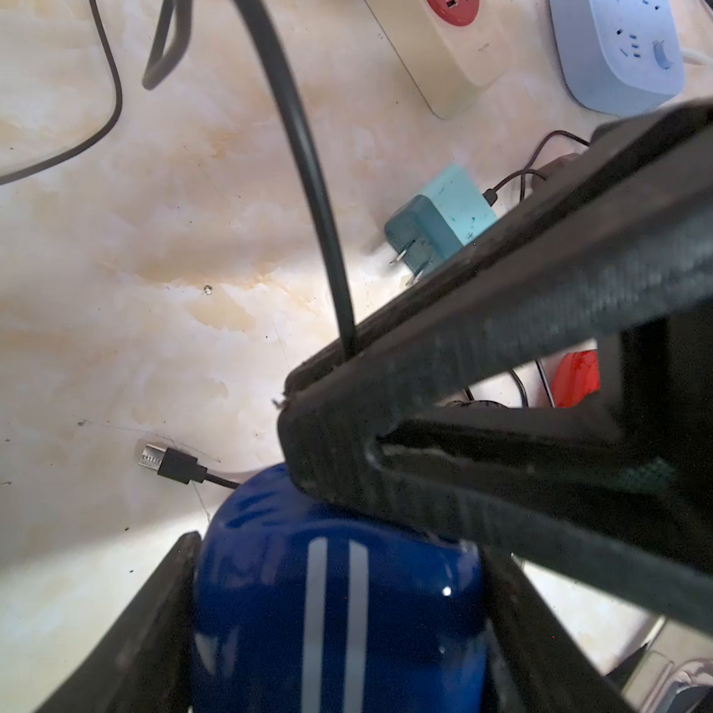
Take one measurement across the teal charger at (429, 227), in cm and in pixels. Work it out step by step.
True size ≈ 5.0 cm
Opposite edges: (397, 253), (478, 189)
Apparent size = sqrt((478 - 397)^2 + (253 - 189)^2) = 103 px
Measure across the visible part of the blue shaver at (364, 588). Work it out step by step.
True size ≈ 4.9 cm
Opposite edges: (193, 588), (482, 588)
Apparent size = 482 - 193 = 289 px
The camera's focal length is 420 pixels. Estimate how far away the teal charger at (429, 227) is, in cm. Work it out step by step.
Depth = focal length * true size / apparent size = 420 * 5.0 / 103 = 20.4 cm
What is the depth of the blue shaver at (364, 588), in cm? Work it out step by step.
Depth = focal length * true size / apparent size = 420 * 4.9 / 289 = 7.1 cm
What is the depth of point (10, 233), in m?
0.15
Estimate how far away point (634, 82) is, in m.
0.28
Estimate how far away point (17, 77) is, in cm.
16.0
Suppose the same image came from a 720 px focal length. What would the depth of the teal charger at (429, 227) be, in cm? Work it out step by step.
Depth = focal length * true size / apparent size = 720 * 5.0 / 103 = 35.0 cm
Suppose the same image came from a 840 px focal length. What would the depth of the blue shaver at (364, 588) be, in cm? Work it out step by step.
Depth = focal length * true size / apparent size = 840 * 4.9 / 289 = 14.2 cm
